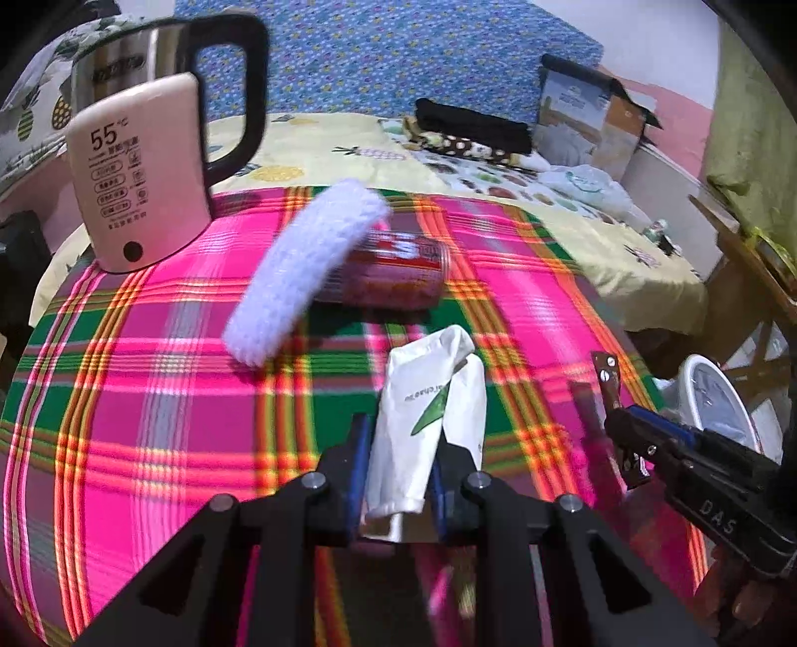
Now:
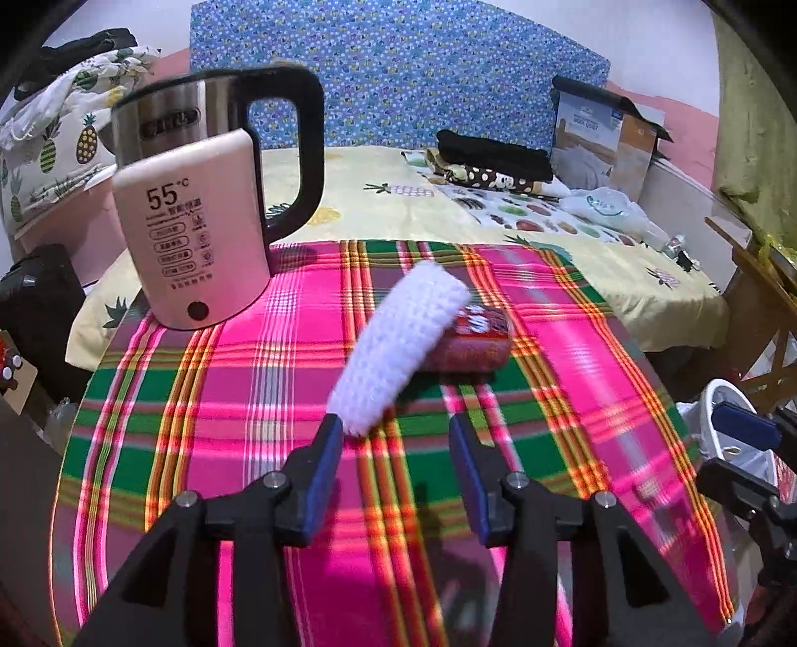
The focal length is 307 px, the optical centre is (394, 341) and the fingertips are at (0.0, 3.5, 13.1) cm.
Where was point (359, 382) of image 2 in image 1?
[256, 305]
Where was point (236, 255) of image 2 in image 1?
[171, 194]
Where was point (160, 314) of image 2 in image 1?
[102, 260]
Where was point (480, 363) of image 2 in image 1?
[408, 296]
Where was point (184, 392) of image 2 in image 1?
[107, 330]
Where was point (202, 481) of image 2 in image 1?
[106, 414]
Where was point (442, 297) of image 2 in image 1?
[353, 210]
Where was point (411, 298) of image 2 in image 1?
[319, 212]
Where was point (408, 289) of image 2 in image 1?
[319, 204]
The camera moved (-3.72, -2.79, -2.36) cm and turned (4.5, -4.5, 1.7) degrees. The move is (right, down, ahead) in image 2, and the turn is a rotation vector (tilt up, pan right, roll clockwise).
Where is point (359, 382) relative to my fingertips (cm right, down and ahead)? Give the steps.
In image 1: (256, 305)
Lens distortion: too large to triangulate
Estimated depth ≈ 16.6 cm
Right of the camera = (x - centre x) * depth / focal length = (359 - 394) * 16.6 / 307 = -1.9 cm
Down from the camera = (y - centre y) * depth / focal length = (382 - 341) * 16.6 / 307 = 2.2 cm
Offset = (right, down, depth) - fingertips = (-1.9, 2.2, 16.6) - (0.0, 3.5, 13.1) = (-1.9, -1.3, 3.5) cm
Between the fingers? no
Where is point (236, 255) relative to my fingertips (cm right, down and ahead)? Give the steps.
In image 1: (171, 194)
Lens distortion: too large to triangulate
Estimated depth ≈ 22.3 cm
Right of the camera ≈ -13.1 cm
Down from the camera ≈ -7.2 cm
Offset = (right, down, depth) - fingertips = (-13.1, -7.2, 22.3) - (0.0, 3.5, 13.1) = (-13.1, -10.7, 9.2) cm
Between the fingers? no
